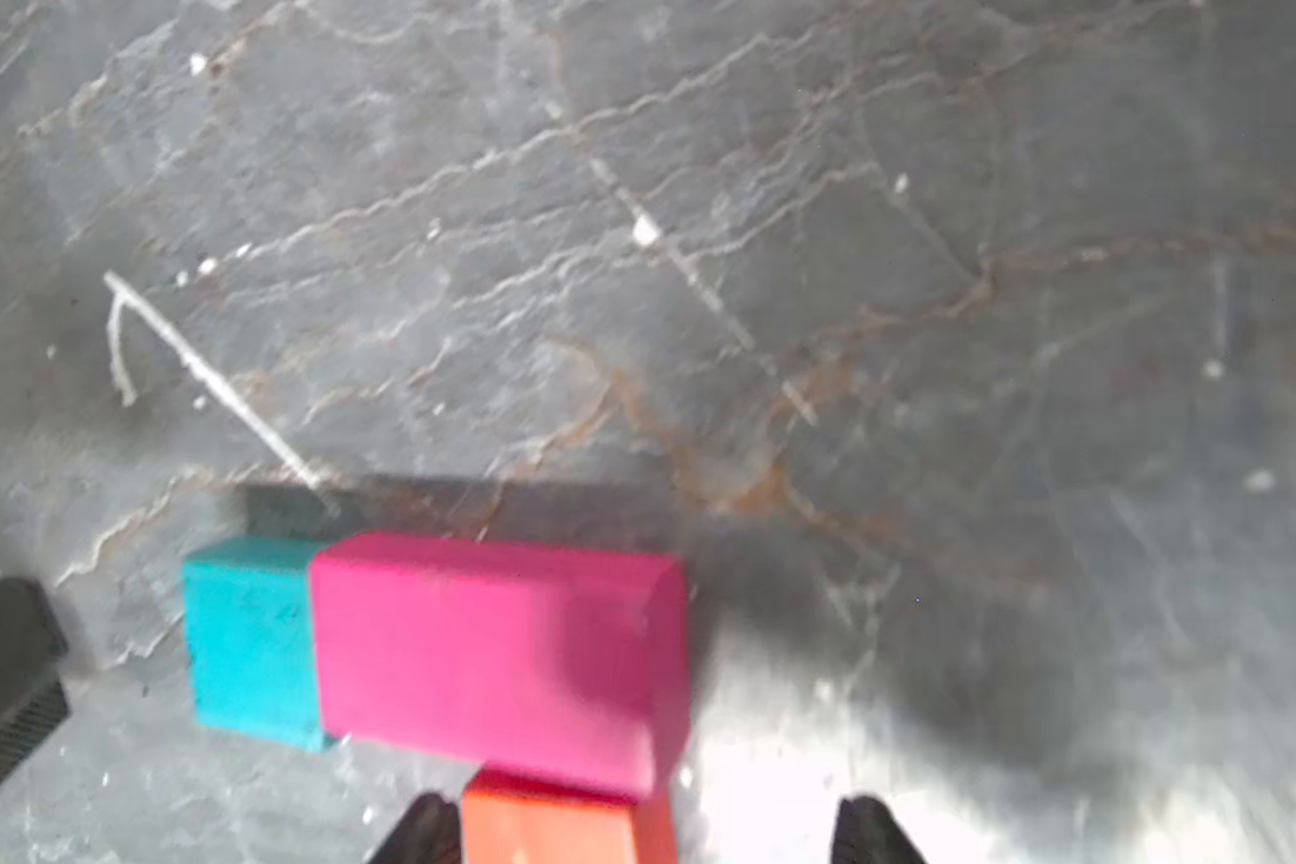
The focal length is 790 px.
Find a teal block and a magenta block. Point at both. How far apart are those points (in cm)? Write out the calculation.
Teal block: at (245, 575), depth: about 13.4 cm
Magenta block: at (496, 654), depth: about 11.7 cm
Difference across the image: about 4.7 cm
Depth difference = 13.4 - 11.7 = 1.7 cm
Straight-line distance = sqrt(difference across the image^2 + depth difference^2) = sqrt(4.7^2 + 1.7^2) = 5.0 cm
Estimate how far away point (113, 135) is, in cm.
15.4
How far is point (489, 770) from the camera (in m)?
0.123
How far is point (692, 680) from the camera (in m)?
0.122
